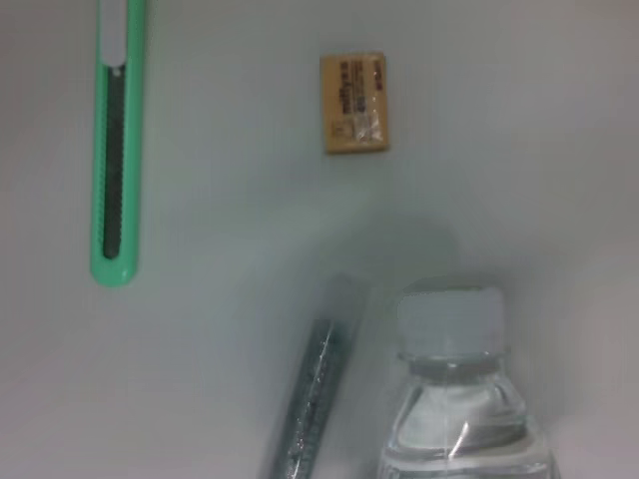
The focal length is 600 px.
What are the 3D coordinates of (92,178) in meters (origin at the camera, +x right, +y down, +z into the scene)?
(-0.083, -0.022, 0.217)

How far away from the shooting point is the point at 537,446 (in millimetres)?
193

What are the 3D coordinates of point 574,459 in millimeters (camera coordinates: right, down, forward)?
(84, 74, 206)

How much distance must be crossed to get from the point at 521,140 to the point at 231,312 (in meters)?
0.12

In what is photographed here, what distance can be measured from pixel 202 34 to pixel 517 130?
11.6 centimetres

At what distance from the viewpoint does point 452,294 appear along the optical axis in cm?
17.5

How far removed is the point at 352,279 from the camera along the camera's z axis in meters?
0.21

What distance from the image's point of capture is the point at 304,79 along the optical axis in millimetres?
214

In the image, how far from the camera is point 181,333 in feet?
0.70

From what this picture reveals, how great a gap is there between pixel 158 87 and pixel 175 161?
2.7 cm

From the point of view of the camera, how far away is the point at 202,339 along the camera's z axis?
21.4cm

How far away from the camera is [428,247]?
210 millimetres

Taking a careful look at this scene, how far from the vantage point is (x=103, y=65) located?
212 millimetres

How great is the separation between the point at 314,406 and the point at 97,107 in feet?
0.42

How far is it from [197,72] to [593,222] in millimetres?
147

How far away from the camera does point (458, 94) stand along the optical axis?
0.691 feet

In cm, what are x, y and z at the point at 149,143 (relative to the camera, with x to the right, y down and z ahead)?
(-6.3, -3.5, 21.6)

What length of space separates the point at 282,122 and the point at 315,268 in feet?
0.17

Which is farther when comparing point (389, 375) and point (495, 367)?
point (389, 375)

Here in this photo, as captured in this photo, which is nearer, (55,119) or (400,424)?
(400,424)
